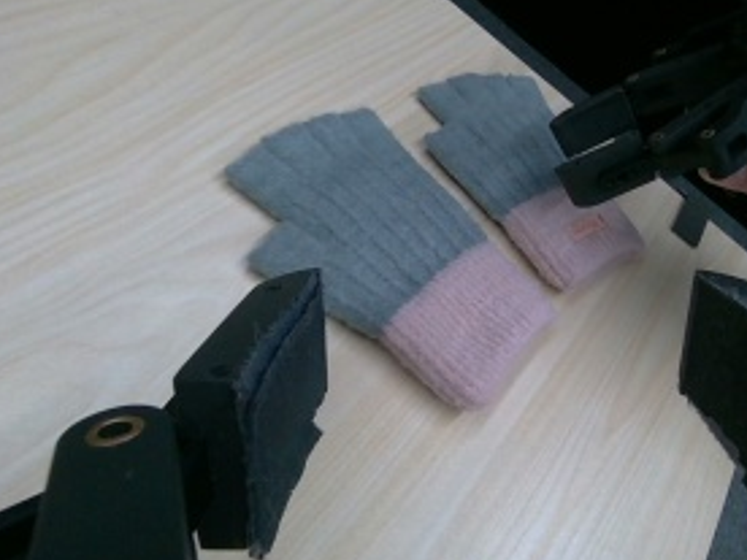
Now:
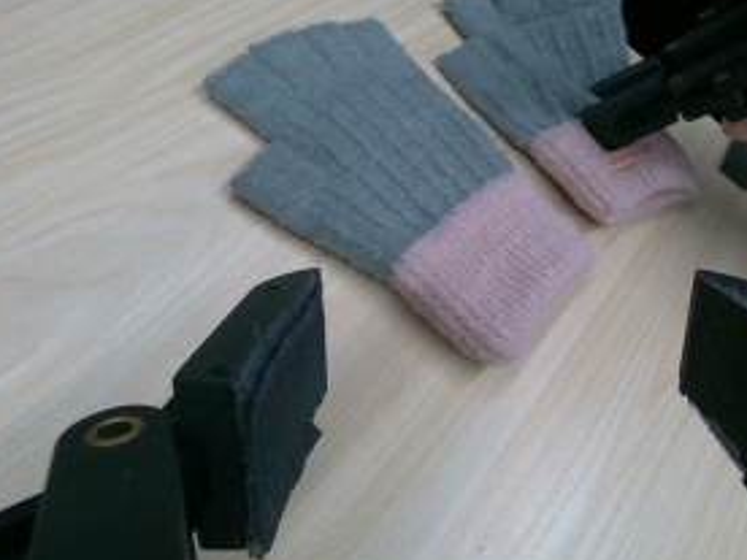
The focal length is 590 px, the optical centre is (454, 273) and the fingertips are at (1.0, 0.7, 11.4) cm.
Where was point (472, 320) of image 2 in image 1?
[449, 373]
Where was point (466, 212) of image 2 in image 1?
[445, 278]
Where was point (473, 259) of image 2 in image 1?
[451, 320]
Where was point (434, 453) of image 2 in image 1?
[418, 485]
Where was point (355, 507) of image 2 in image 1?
[353, 531]
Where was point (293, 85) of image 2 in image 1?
[299, 171]
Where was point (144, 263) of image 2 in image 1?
[178, 328]
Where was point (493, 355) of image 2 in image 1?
[468, 402]
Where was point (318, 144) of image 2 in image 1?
[319, 223]
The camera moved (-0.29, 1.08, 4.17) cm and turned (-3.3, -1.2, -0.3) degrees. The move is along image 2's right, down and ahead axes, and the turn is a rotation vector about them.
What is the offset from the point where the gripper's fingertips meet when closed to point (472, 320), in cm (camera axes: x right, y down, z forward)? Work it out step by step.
In image 1: (449, 373)
Lens distortion: small, but there's too little parallax to triangulate reliably
Depth by eye ≈ 20.0 cm
Right of the camera = (x - centre x) × depth / focal length = (472 - 454) × 20.0 / 590 = 0.6 cm
Down from the camera = (y - centre y) × depth / focal length = (320 - 273) × 20.0 / 590 = 1.6 cm
From the fingertips = (right, down, depth) - fingertips = (0.6, 1.6, 20.0) - (1.0, 0.7, 11.4) = (-0.4, 0.9, 8.6) cm
Would the fingertips close on that exact spot? no
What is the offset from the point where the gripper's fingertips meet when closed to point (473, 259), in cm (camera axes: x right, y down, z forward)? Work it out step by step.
In image 1: (451, 320)
Lens distortion: small
With the camera's turn undone = (451, 320) rotated by (3.3, 1.2, 0.3) degrees = (463, 286)
Shift in y = 286 - 259 = 27 px
Pixels from centre = 286 - 273 = 13 px
Depth = (focal length × move down - pixels from centre × move ahead) / shift = (590 × 1.08 - 13 × 4.17) / 27 = (637.2 - 54.21) / 27 = 582.99 / 27 = 21.6 cm
Right of the camera = (x - centre x) × depth / focal length = (473 - 454) × 21.6 / 590 = 0.7 cm
Down from the camera = (y - centre y) × depth / focal length = (259 - 273) × 21.6 / 590 = -0.5 cm
From the fingertips = (right, down, depth) - fingertips = (0.7, -0.5, 21.6) - (1.0, 0.7, 11.4) = (-0.3, -1.2, 10.2) cm
Would the fingertips close on that exact spot? no
